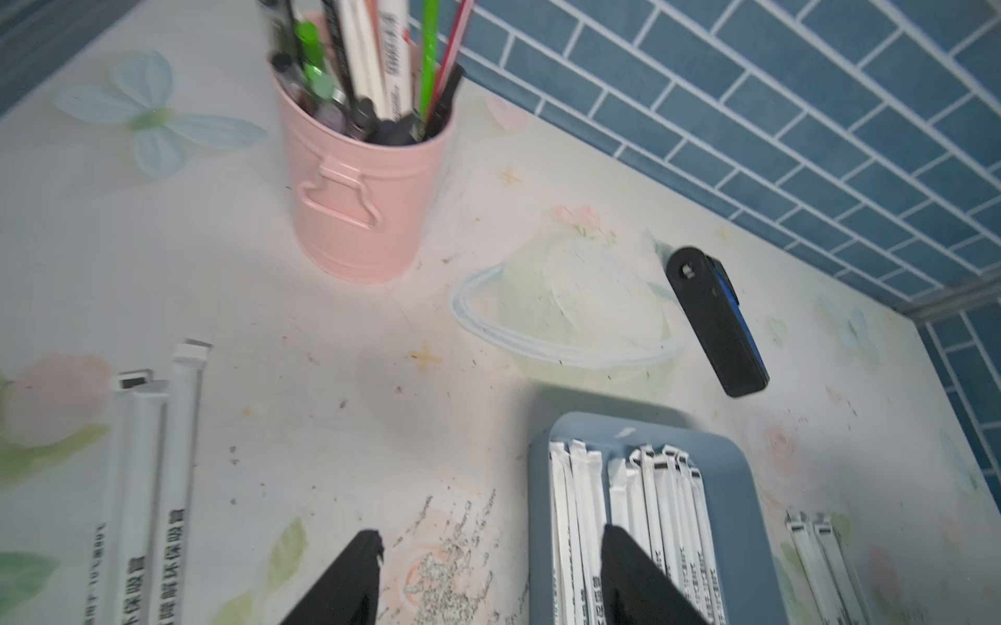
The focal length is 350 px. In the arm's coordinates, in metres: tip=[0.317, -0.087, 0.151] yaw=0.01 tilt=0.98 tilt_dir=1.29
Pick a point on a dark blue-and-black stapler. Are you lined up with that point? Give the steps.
Dark blue-and-black stapler: pixel (714, 325)
Where the gripper would land, going straight down: (397, 525)
Error right in the picture ≈ 0.307 m
Error up in the picture ≈ 0.173 m
Picture right, in the arm's axes = (cos(yaw), sin(yaw)) = (cos(0.01), sin(0.01)) = (1.000, 0.010)
Picture up, in the arm's axes = (-sin(yaw), cos(yaw)) = (-0.010, 1.000)
Move = error right × picture right + error up × picture up = 0.307 × (1.000, 0.010) + 0.173 × (-0.010, 1.000) = (0.305, 0.176) m
New position = tip + move = (0.317, -0.087) + (0.305, 0.176) = (0.622, 0.089) m
Distance to move = √(0.305² + 0.176²) = 0.352 m
Lined up (within 0.02 m)? 0.352 ≥ 0.02, so no
